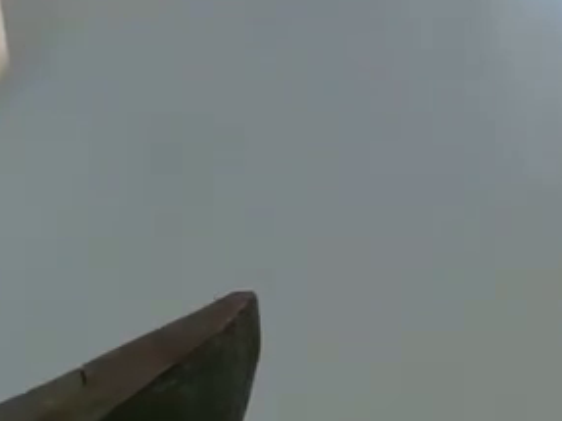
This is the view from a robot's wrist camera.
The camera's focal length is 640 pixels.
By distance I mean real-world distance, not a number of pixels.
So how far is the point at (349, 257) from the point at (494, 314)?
Approximately 77 mm

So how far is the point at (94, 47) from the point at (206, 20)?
Approximately 65 mm

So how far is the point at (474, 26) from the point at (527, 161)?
Approximately 117 mm

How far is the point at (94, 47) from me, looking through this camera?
Approximately 380 mm

